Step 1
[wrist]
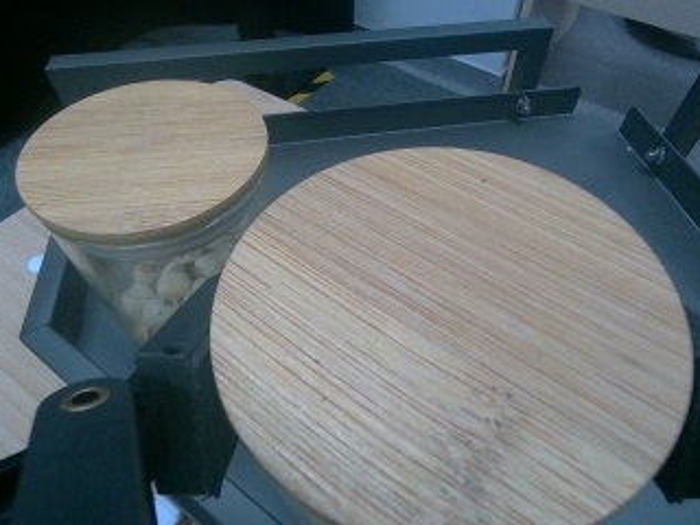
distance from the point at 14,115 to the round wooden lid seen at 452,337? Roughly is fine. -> 66 inches
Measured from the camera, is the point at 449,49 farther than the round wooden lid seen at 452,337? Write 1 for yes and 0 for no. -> 1
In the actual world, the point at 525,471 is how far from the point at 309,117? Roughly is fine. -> 9 inches
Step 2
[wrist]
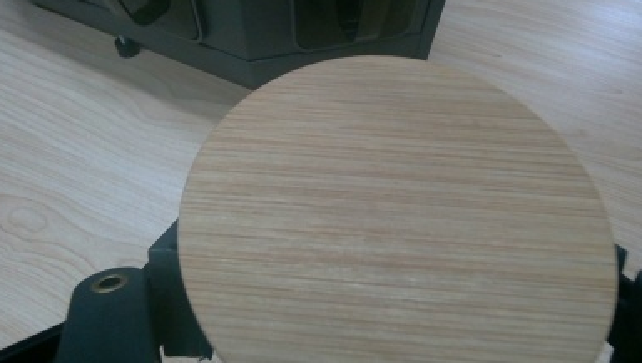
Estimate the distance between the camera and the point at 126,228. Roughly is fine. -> 8 inches
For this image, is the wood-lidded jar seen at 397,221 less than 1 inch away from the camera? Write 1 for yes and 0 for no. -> 0
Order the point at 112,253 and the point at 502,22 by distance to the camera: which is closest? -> The point at 112,253
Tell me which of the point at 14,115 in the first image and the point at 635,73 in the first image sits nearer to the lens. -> The point at 14,115 in the first image
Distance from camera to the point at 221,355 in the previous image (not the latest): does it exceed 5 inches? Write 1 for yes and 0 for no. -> 0
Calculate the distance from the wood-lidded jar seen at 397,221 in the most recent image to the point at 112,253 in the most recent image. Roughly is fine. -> 7 inches
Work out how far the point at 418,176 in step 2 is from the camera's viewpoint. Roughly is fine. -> 3 inches
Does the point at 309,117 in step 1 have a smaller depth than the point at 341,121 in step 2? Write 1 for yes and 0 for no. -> 0
